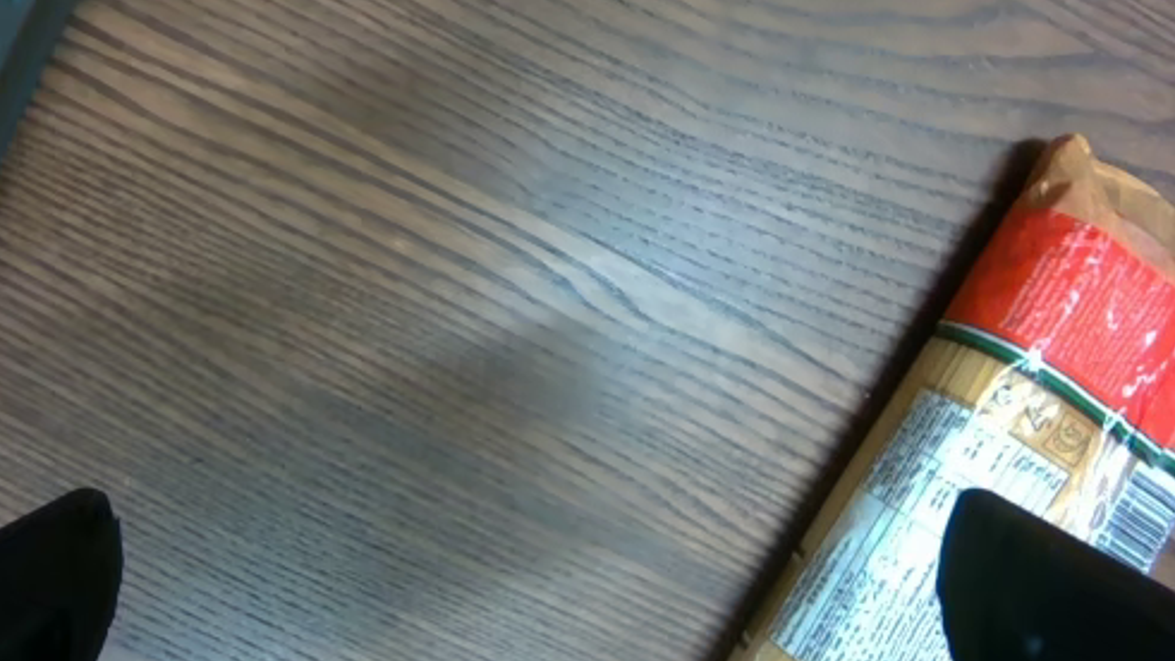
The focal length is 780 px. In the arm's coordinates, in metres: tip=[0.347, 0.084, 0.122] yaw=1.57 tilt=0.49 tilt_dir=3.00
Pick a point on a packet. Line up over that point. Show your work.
Packet: pixel (1097, 362)
Going straight down, the gripper lands at: (480, 385)
Error right in the image ≈ 0.162 m
Error up in the image ≈ 0.010 m
Image right, in the arm's axes = (cos(yaw), sin(yaw)) = (cos(1.57), sin(1.57)) = (0.001, 1.000)
Image up, in the arm's axes = (-sin(yaw), cos(yaw)) = (-1.000, 0.001)
Move = error right × image right + error up × image up = 0.162 × (0.001, 1.000) + 0.010 × (-1.000, 0.001) = (-0.010, 0.162) m
New position = tip + move = (0.347, 0.084) + (-0.010, 0.162) = (0.337, 0.246) m
Length of the move = √((-0.010)² + 0.162²) = 0.162 m
Already lined up (within 0.02 m)? 0.162 ≥ 0.02, so no
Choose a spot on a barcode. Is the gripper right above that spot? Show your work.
Barcode: pixel (1133, 532)
Going straight down, the gripper lands at: (480, 385)
Error right in the image ≈ 0.175 m
Error up in the image ≈ -0.036 m
Image right, in the arm's axes = (cos(yaw), sin(yaw)) = (cos(1.57), sin(1.57)) = (0.001, 1.000)
Image up, in the arm's axes = (-sin(yaw), cos(yaw)) = (-1.000, 0.001)
Move = error right × image right + error up × image up = 0.175 × (0.001, 1.000) + (-0.036) × (-1.000, 0.001) = (0.036, 0.175) m
New position = tip + move = (0.347, 0.084) + (0.036, 0.175) = (0.383, 0.259) m
Length of the move = √(0.036² + 0.175²) = 0.179 m
Lined up (within 0.02 m)? 0.179 ≥ 0.02, so no
